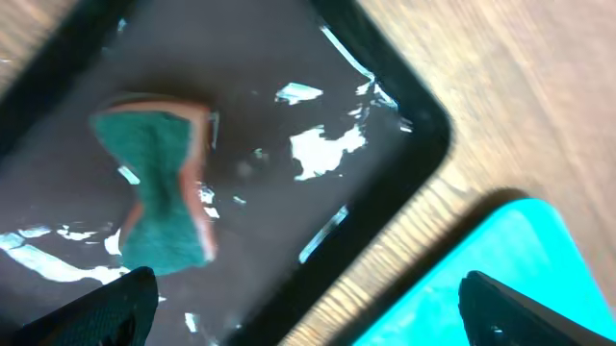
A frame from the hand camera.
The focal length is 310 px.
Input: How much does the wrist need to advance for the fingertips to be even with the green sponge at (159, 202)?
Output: Approx. 0.071 m
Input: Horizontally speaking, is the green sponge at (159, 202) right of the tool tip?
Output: No
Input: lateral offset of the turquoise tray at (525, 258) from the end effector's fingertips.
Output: Right 0.202 m
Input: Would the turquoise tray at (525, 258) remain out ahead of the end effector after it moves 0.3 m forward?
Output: No
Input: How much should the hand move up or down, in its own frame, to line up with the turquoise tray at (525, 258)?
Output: Down 0.125 m
